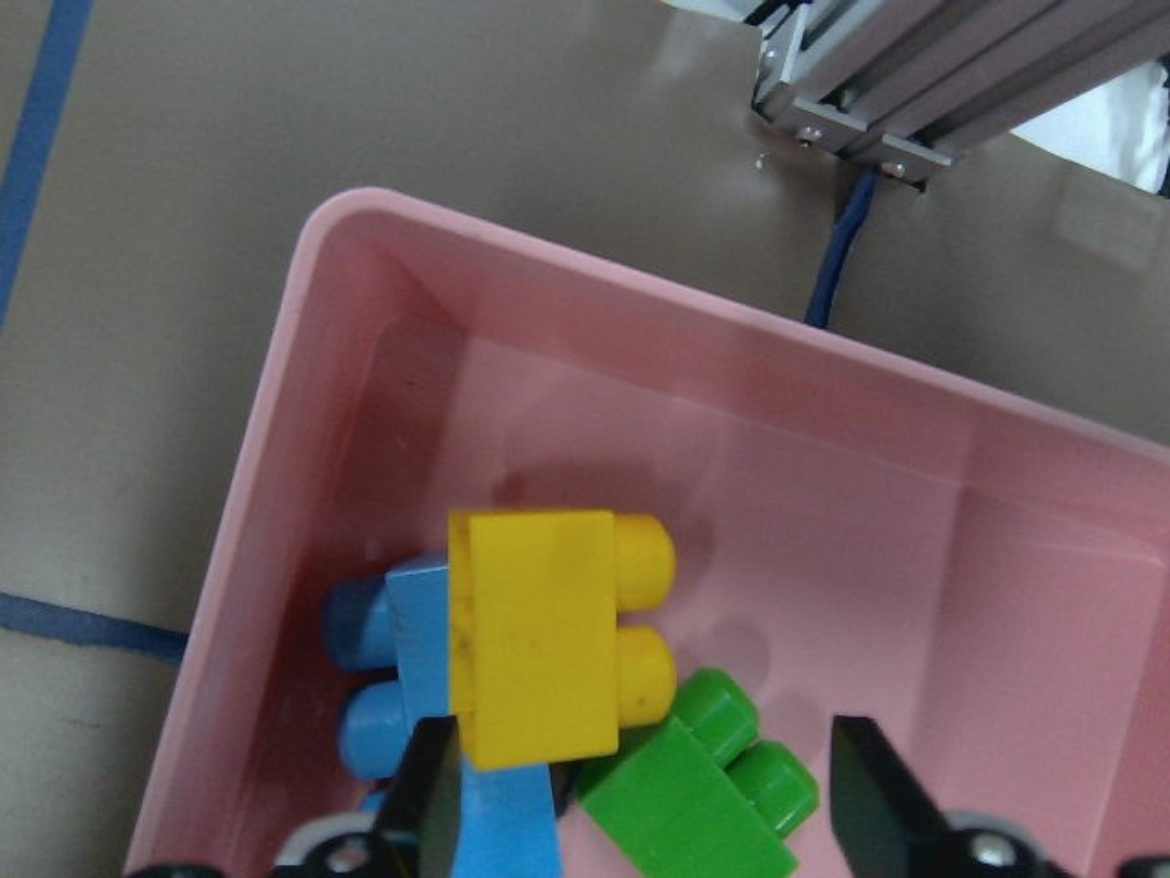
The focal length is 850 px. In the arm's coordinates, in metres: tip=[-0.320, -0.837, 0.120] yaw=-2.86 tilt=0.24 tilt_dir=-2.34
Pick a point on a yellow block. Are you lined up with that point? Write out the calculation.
Yellow block: pixel (551, 677)
Going straight down, the gripper lands at: (592, 667)
Error right in the image: about -0.011 m
Error up in the image: about -0.001 m
Image right, in the arm's axes = (cos(yaw), sin(yaw)) = (cos(-2.86), sin(-2.86)) = (-0.961, -0.278)
Image up, in the arm's axes = (-sin(yaw), cos(yaw)) = (0.278, -0.961)
Move = error right * image right + error up * image up = -0.011 * (-0.961, -0.278) + (-0.001) * (0.278, -0.961) = (0.010, 0.004) m
Goal = tip + move = (-0.320, -0.837) + (0.010, 0.004) = (-0.310, -0.833) m
Distance to move = sqrt(0.010^2 + 0.004^2) = 0.011 m
Lined up (within 0.02 m)? 0.011 < 0.02, so yes
